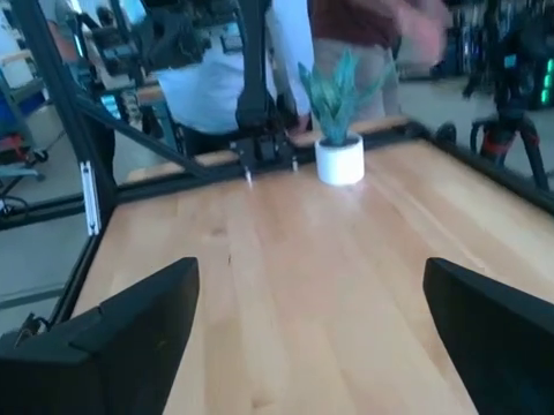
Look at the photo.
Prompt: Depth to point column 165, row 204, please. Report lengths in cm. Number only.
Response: 77.1

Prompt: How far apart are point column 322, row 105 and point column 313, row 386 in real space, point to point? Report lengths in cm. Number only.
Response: 47.5

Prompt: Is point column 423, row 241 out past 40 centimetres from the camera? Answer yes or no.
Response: Yes.

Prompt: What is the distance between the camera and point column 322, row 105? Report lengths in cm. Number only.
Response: 67.0

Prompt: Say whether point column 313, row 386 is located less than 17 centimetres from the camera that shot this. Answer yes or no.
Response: No.

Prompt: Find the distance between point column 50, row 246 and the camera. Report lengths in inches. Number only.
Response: 92.3

